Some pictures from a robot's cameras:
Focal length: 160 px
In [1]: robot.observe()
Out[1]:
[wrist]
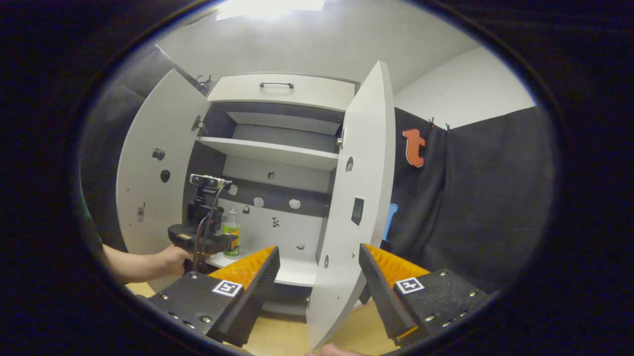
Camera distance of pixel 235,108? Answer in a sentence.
Pixel 235,108 sits about 456 mm away.
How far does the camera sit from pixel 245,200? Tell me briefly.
Estimated at 648 mm.
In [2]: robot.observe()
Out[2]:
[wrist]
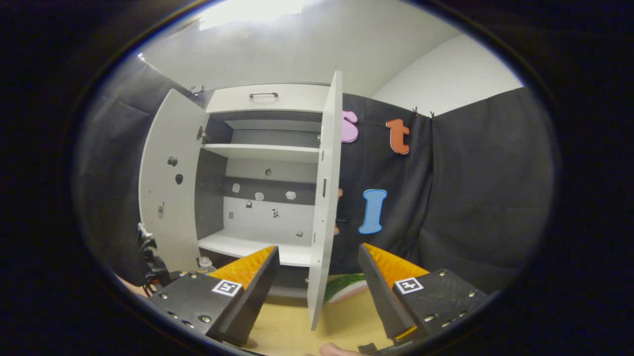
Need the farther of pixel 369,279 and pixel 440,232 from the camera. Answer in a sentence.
My answer is pixel 440,232.
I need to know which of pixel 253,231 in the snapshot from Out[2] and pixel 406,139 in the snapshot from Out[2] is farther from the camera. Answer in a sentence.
Pixel 406,139 in the snapshot from Out[2], it's more distant.
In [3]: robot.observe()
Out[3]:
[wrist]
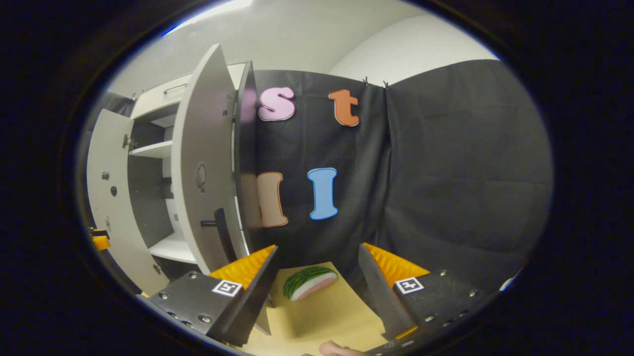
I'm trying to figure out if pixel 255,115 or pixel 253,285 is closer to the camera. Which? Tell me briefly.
Should be pixel 253,285.
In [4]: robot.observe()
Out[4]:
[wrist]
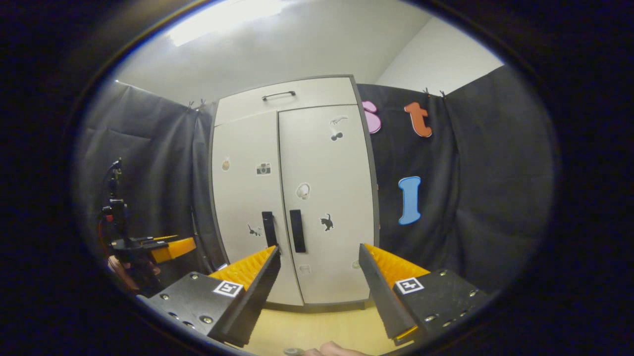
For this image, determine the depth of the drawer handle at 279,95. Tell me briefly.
472 mm from the camera.
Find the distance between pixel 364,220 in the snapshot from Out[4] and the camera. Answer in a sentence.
Its depth is about 440 mm.
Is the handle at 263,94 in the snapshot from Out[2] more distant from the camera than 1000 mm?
no
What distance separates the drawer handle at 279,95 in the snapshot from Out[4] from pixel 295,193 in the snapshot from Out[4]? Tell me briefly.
approx 389 mm
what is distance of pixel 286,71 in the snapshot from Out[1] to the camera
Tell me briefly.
About 436 mm.
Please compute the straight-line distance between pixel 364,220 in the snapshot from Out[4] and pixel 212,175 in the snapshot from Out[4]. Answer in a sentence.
It's about 522 mm.
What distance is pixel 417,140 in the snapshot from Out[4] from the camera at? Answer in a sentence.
It's roughly 802 mm from the lens.
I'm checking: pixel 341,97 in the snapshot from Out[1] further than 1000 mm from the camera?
no
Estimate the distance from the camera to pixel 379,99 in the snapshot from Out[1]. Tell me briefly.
About 190 mm from the camera.
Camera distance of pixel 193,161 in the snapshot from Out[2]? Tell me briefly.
About 440 mm from the camera.
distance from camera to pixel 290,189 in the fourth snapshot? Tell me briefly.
Estimated at 456 mm.
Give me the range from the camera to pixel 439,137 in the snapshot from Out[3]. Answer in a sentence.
Its depth is about 600 mm.
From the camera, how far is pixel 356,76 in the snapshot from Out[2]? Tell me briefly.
1905 mm, roughly.
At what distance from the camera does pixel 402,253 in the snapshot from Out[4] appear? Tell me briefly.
833 mm.
